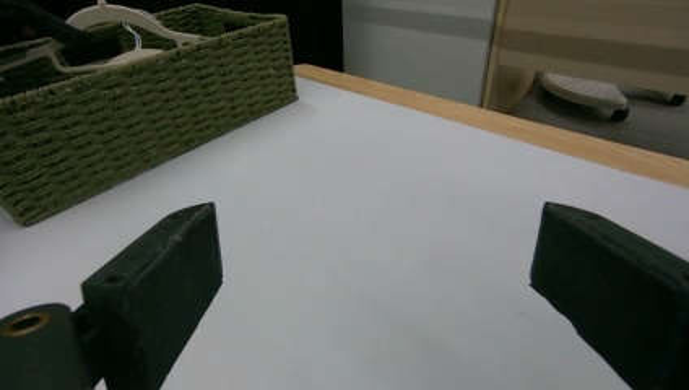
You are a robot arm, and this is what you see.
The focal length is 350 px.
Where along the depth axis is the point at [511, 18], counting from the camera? roughly 1292 millimeters
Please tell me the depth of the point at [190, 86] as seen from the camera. roughly 423 millimeters
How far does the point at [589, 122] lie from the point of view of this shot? roughly 1587 millimeters
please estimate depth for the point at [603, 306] roughly 75 millimeters
